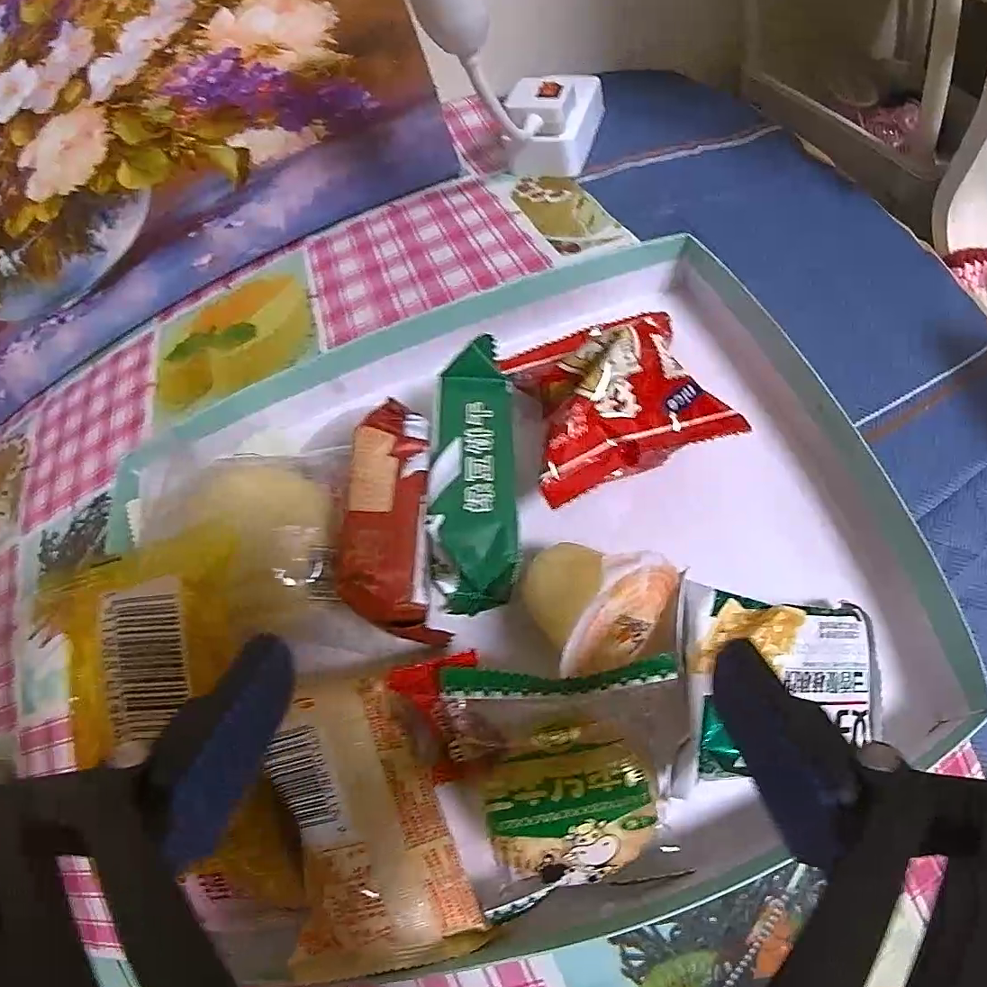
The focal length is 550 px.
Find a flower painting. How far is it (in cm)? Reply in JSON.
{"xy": [164, 69], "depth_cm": 22.4}
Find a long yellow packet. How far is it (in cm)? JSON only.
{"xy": [149, 621], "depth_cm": 12.0}
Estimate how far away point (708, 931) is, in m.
0.12
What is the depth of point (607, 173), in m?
0.31
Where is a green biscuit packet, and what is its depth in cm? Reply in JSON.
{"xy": [475, 475], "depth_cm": 16.9}
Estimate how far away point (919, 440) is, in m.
0.19
